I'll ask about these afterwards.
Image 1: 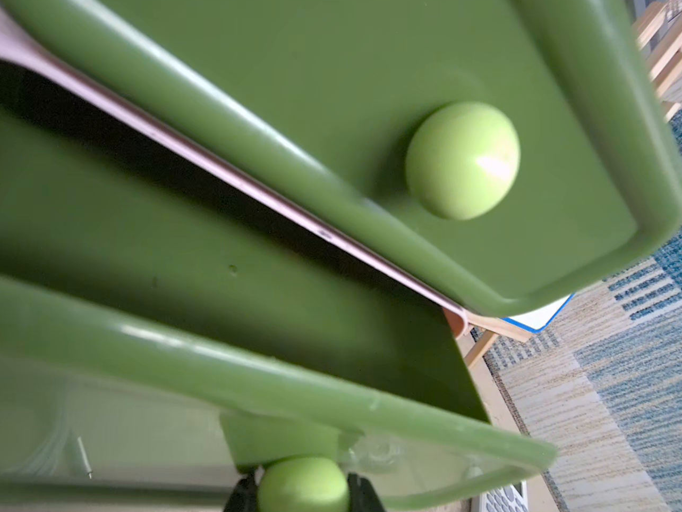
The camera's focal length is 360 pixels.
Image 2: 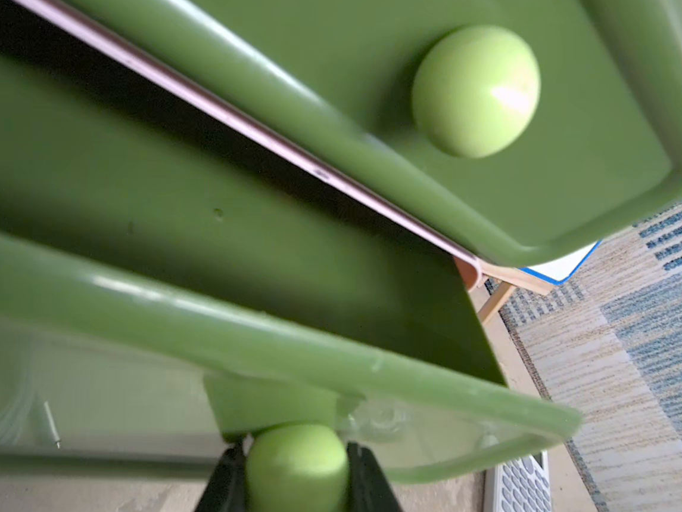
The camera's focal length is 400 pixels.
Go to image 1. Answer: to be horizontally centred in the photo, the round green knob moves left.
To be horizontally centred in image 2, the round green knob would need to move left.
